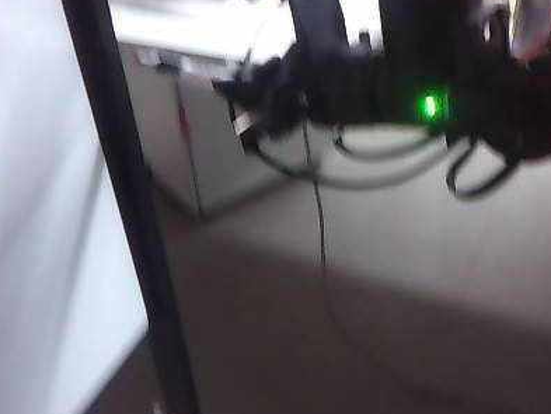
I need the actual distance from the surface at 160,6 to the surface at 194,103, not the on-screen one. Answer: about 0.43 m
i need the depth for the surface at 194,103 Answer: about 1.65 m
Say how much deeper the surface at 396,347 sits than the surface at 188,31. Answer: about 0.34 m
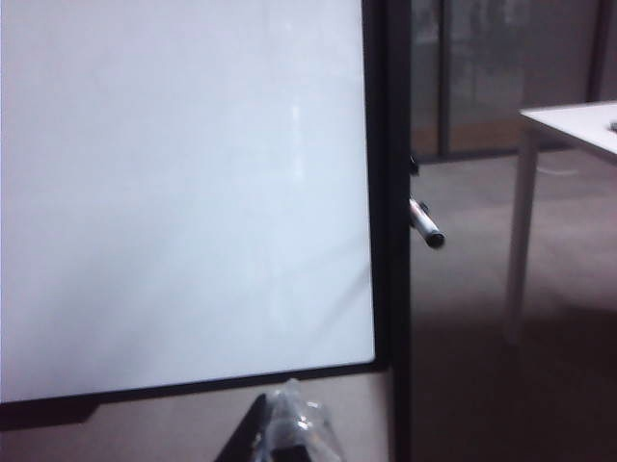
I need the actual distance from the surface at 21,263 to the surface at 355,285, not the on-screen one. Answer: about 0.32 m
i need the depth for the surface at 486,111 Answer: about 3.05 m
